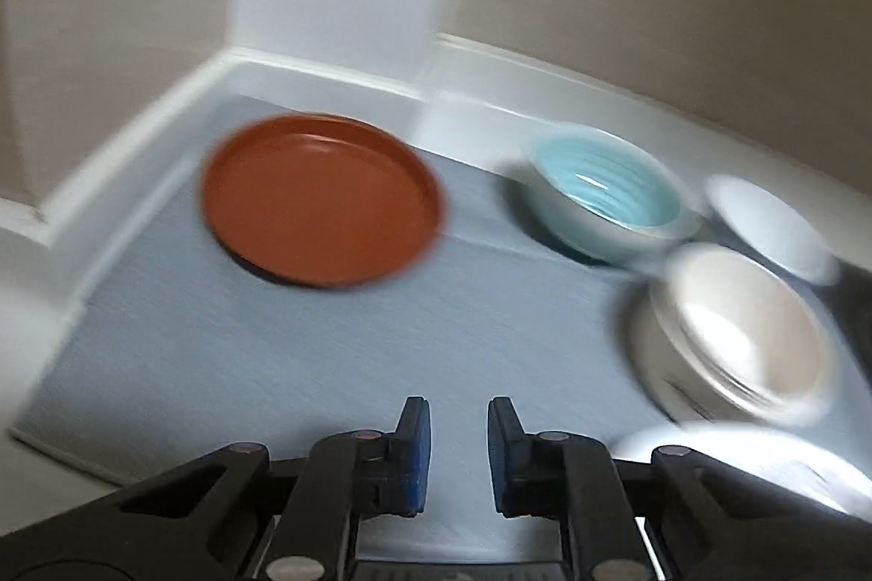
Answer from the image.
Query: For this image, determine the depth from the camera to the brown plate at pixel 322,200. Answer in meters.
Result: 0.329m
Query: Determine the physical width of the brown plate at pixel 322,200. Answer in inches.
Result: 5.8in
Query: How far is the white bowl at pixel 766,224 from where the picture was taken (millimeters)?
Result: 411mm
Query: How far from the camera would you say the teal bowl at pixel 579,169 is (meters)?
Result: 0.401m
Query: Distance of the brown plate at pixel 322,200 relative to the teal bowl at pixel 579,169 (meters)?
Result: 0.190m
